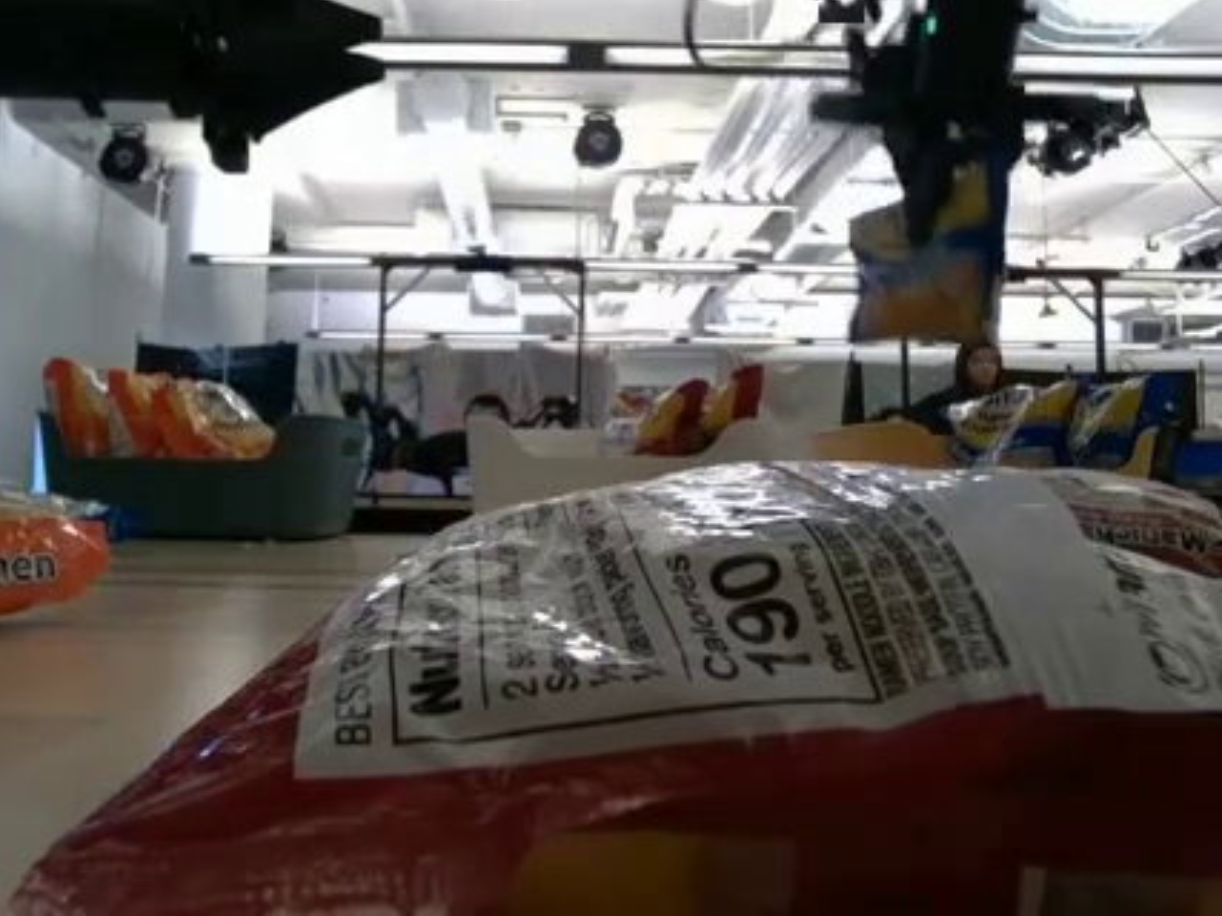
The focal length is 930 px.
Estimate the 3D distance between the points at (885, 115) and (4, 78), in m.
0.461
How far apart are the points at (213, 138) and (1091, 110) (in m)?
0.523
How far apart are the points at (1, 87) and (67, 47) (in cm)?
4.3
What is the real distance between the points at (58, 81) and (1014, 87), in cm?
52.4
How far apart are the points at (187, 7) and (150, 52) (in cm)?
6.1
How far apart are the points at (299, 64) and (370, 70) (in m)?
0.037
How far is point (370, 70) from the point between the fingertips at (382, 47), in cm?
1.6
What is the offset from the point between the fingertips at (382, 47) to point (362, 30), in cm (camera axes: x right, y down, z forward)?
-0.6, 0.0, -2.2
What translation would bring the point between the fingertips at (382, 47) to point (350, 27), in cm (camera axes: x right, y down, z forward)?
-1.1, 0.0, -2.5
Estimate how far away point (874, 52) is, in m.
0.606
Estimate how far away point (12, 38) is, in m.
0.422
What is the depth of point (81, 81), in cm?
43.8
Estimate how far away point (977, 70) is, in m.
0.550
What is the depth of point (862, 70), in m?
0.607
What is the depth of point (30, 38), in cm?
42.3
